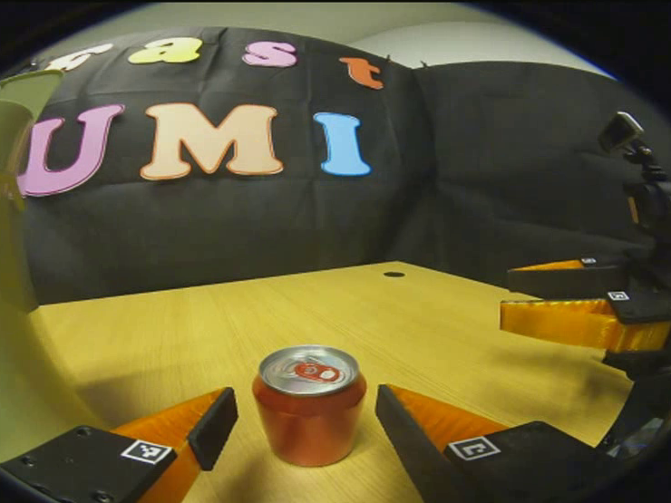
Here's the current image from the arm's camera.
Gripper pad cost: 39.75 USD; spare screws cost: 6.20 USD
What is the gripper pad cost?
The gripper pad cost is 39.75 USD.
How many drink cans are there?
Just one.
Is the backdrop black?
Yes, it is.
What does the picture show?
A wide-angle view of a red can on a light wooden table between black and orange gripper fingers, with colorful letters on a black backdrop behind.
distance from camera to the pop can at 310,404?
12 centimeters.
